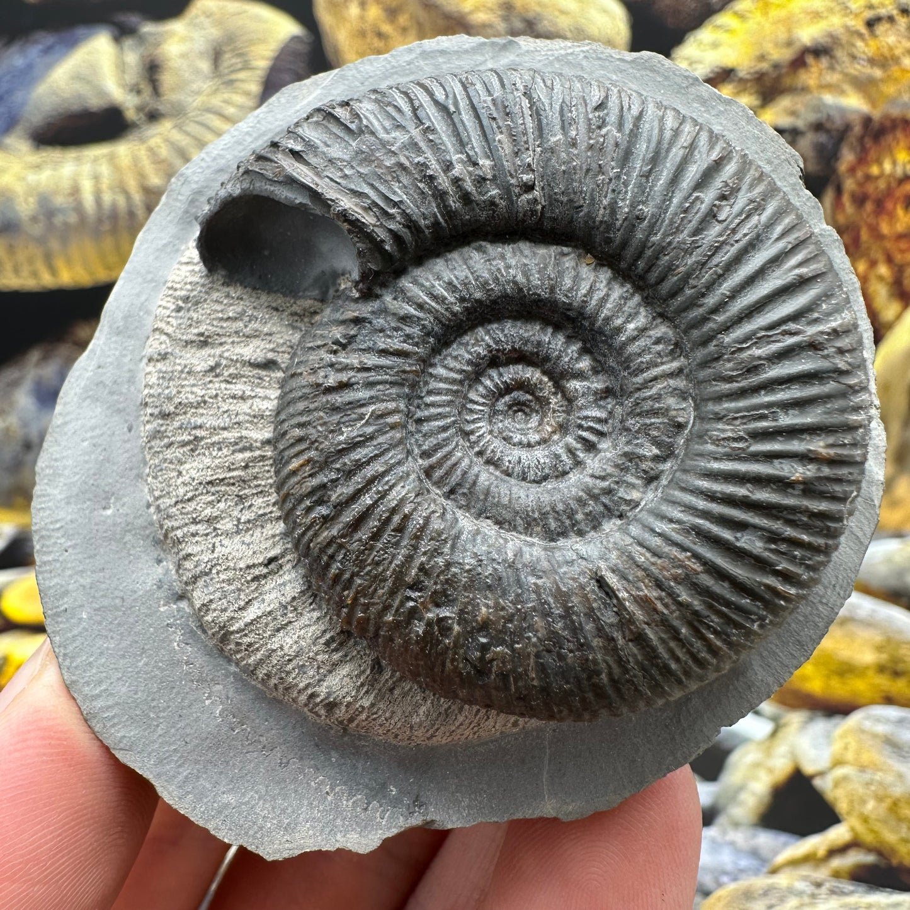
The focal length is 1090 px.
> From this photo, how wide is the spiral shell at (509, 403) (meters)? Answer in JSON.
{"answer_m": 0.068}
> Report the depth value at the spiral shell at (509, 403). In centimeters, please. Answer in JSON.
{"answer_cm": 10.4}
